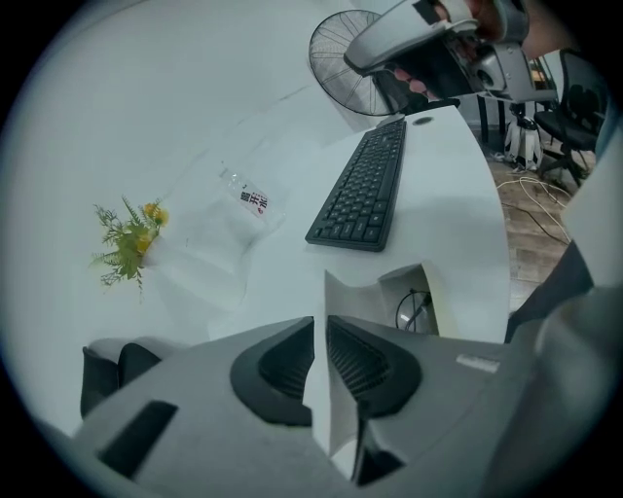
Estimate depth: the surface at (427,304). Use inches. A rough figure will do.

Roughly 4in.

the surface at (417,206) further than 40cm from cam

No.

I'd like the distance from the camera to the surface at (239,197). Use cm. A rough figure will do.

Roughly 34cm.

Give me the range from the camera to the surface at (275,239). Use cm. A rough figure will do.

Roughly 38cm.

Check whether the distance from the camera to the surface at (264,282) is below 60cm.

Yes.

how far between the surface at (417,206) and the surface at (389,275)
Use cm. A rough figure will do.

Roughly 11cm.

